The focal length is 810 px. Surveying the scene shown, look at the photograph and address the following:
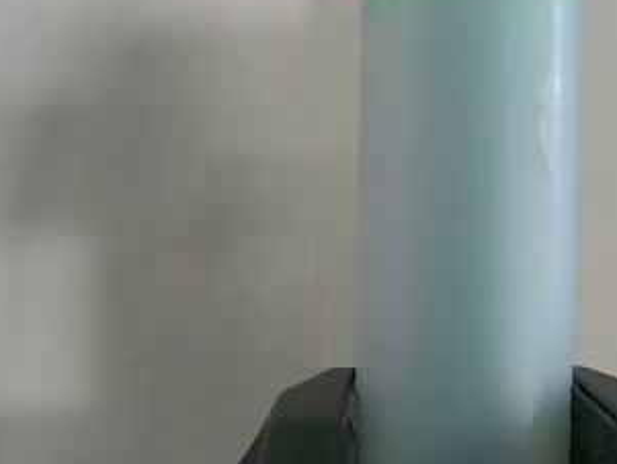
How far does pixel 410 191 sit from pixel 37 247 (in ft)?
0.233

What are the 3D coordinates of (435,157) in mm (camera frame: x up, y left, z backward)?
(8, -14, -89)

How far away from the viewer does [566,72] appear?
0.298 feet

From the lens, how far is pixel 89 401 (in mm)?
124

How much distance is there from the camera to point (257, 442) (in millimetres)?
75

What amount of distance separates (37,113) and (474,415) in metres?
0.094

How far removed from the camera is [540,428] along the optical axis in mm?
84

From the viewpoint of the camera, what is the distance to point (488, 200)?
0.286ft

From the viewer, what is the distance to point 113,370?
12.5 centimetres

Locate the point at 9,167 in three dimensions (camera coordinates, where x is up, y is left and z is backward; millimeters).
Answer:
(10, 49, -141)

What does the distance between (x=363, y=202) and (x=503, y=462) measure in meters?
0.033

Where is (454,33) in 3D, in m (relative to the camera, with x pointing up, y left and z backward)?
(0.021, -0.016, -0.090)

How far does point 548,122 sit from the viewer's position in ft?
0.291

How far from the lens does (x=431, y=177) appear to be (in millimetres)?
89

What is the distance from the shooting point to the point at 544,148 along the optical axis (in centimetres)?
8.8

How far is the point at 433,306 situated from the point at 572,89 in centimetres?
3.0

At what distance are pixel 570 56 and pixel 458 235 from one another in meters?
0.025
